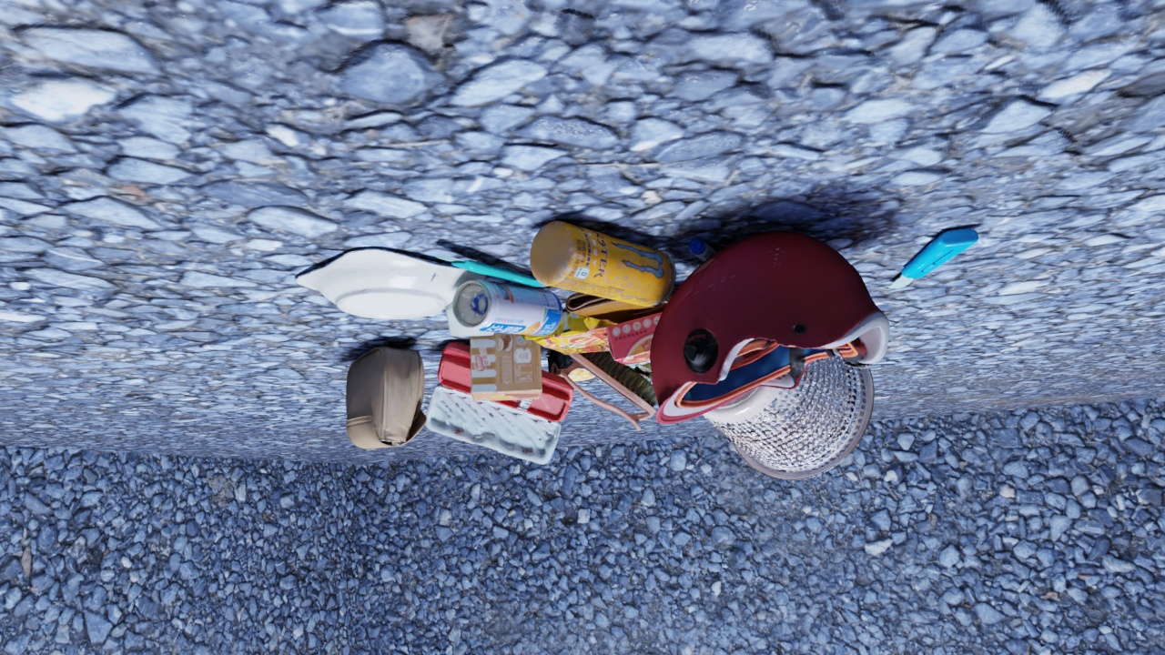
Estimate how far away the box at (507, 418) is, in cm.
123.6
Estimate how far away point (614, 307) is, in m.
0.96
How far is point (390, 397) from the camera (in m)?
1.18
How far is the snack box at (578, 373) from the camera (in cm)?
129.7
